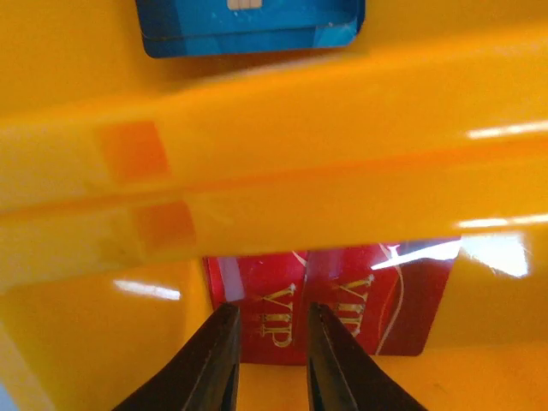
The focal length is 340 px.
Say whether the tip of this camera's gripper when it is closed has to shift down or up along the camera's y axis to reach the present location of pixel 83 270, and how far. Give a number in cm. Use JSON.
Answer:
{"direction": "up", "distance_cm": 2.5}

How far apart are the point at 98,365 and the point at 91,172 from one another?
48 mm

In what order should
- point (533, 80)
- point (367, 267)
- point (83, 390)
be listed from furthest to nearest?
1. point (367, 267)
2. point (83, 390)
3. point (533, 80)

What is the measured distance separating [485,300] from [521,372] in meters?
0.031

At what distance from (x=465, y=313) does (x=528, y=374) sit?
0.104 feet

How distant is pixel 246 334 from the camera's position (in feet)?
0.418

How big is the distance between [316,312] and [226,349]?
0.079 ft

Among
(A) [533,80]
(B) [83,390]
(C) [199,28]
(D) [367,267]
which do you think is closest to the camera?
(A) [533,80]

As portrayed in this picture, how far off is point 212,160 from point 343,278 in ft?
0.306

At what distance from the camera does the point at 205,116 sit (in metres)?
0.036

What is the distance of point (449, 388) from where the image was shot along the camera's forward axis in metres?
0.128

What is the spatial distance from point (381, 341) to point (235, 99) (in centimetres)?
12.4

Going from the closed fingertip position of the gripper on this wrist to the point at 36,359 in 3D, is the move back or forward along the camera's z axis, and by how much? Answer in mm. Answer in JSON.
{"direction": "back", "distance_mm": 41}

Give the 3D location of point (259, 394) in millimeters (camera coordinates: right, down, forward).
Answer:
(-5, 76, 132)

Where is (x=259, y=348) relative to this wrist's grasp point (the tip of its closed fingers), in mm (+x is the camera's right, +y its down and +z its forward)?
(-5, 23, 35)

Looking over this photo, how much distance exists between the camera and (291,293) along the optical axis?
122 millimetres

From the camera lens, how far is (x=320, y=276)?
119 mm

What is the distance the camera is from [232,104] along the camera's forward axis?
3.5 cm

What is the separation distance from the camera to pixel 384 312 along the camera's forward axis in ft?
0.411

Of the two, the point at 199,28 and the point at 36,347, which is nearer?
the point at 36,347

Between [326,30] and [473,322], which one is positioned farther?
[473,322]

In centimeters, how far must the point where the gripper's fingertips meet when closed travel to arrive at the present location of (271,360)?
4.8

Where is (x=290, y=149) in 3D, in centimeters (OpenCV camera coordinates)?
(0.2, -0.6, 3.7)

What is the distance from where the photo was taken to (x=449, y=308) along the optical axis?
0.437ft

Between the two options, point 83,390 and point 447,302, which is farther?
point 447,302

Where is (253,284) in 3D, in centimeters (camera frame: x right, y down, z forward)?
(-0.6, 2.9, 12.0)

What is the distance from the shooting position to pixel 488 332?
138mm
